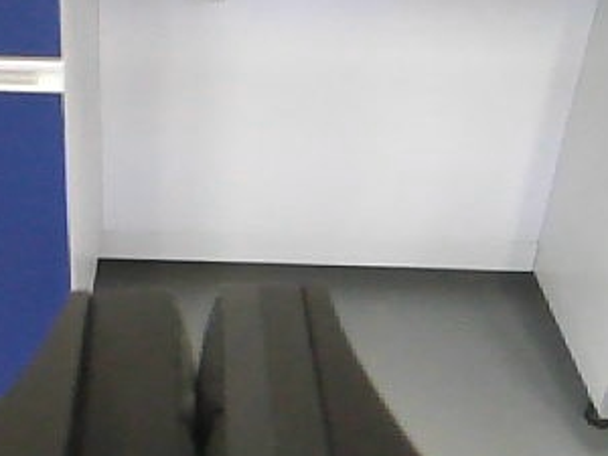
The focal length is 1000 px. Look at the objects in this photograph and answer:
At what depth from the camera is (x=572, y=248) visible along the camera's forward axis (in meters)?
1.368

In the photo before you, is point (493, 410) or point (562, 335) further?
point (562, 335)

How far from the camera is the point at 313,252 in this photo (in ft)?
4.966

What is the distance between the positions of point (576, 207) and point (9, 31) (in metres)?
0.788

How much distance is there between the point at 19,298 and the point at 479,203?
68.9 cm

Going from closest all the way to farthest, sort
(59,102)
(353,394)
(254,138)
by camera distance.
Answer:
(353,394)
(59,102)
(254,138)

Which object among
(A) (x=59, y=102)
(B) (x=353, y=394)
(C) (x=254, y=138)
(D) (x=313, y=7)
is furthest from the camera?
(C) (x=254, y=138)

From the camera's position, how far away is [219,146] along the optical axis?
1.400 m

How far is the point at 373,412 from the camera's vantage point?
9.5 cm

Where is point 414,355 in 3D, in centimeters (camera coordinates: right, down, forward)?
(14.2, 16.4, 136.1)

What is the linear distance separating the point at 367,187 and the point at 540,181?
239mm

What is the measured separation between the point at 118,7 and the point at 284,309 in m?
1.214

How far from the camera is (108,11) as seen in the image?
4.149 ft

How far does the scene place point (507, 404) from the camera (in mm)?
1314

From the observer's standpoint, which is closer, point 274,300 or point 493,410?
point 274,300

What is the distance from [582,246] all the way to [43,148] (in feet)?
2.336

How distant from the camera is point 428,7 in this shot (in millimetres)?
1294

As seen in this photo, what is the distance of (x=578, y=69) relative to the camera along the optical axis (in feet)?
4.469

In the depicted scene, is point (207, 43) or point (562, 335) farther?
point (562, 335)

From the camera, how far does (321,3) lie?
4.199 feet

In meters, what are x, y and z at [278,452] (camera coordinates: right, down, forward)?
(-0.002, 0.019, 0.087)

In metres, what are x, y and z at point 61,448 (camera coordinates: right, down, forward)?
(-0.020, 0.018, 0.083)

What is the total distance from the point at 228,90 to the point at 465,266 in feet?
1.516
